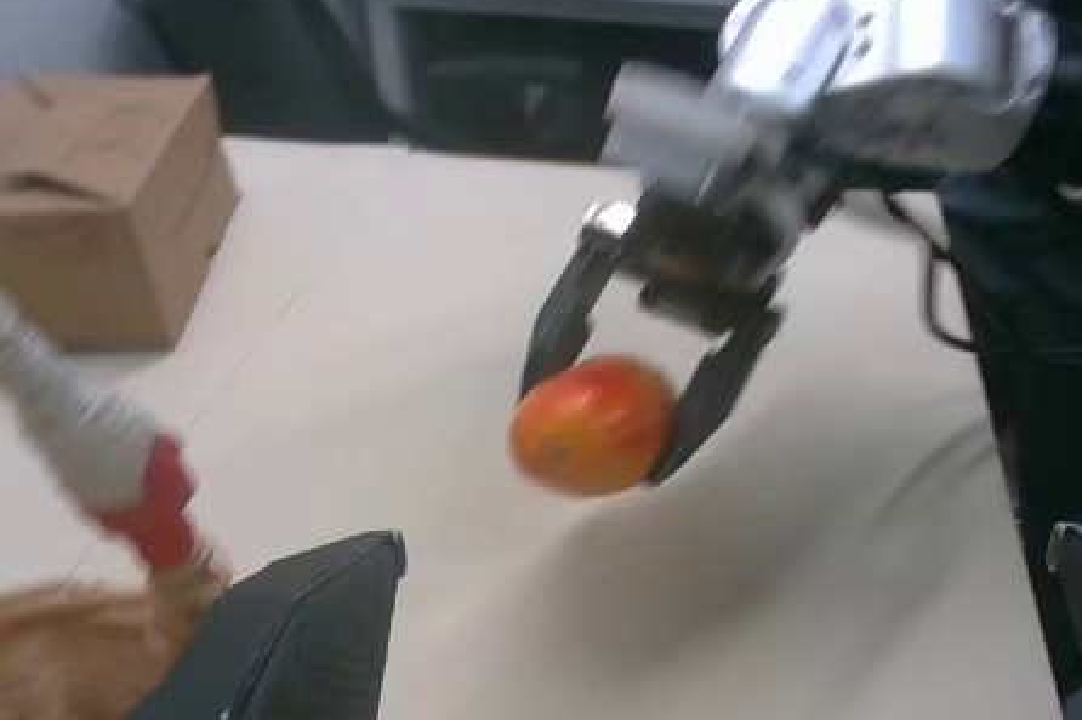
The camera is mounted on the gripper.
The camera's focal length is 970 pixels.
| the red fruit seen at [590, 427] width estimate (centimeters) | 5.7 |
